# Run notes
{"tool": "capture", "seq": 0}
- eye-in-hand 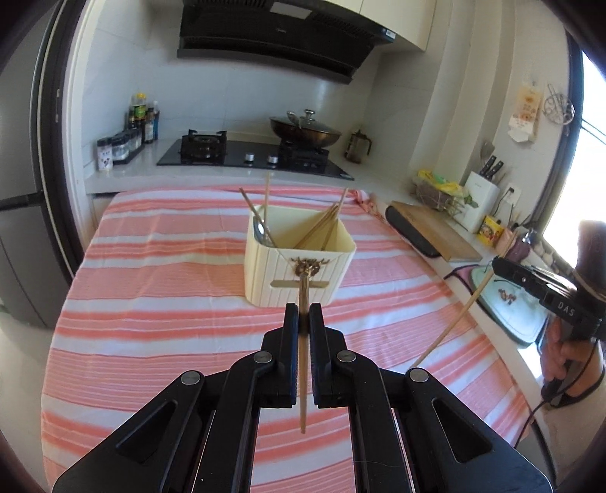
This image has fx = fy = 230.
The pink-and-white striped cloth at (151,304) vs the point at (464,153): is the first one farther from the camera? no
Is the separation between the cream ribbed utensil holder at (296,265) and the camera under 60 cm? yes
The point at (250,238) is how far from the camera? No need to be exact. 34 cm
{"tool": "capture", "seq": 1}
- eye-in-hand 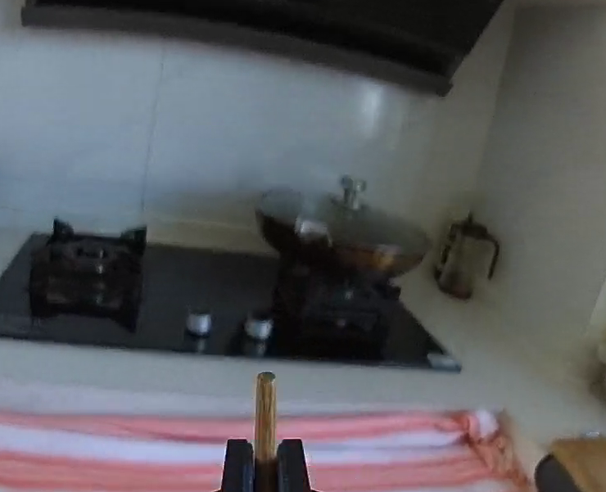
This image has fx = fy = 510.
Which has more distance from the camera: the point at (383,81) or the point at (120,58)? the point at (383,81)
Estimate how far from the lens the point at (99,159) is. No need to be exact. 99 cm
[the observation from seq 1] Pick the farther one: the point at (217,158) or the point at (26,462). the point at (217,158)
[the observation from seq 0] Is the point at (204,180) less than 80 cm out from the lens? yes
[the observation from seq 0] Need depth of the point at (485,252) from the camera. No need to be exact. 71 cm
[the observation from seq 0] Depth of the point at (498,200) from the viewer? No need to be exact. 76 cm
